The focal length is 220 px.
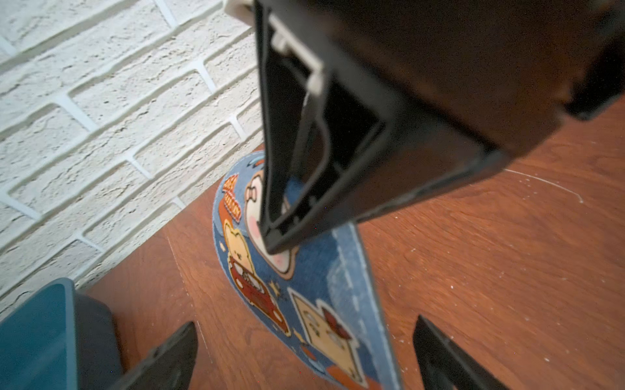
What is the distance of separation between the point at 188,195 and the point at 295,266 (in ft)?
1.29

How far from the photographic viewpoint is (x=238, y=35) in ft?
1.21

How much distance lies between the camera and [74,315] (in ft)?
0.73

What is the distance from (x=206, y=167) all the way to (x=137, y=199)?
12.2 centimetres

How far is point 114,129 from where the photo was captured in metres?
0.32

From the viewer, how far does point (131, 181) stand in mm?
358

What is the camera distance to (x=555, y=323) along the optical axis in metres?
0.15

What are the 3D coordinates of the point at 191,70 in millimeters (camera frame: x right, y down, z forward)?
(-187, -193, 349)

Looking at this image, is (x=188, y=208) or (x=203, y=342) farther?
(x=188, y=208)

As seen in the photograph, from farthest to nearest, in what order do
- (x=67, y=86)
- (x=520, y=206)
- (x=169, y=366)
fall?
(x=67, y=86) > (x=520, y=206) > (x=169, y=366)

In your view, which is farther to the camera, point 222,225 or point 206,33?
point 206,33

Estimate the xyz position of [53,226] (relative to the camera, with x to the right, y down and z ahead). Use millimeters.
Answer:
(-374, 37, 321)

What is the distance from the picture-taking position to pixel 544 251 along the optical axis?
17.9cm

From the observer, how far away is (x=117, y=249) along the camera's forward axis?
0.38 meters

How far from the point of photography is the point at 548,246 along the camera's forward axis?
0.18 metres

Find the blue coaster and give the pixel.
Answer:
[338,277]

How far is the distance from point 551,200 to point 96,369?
1.437ft

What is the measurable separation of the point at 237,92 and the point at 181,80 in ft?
0.30
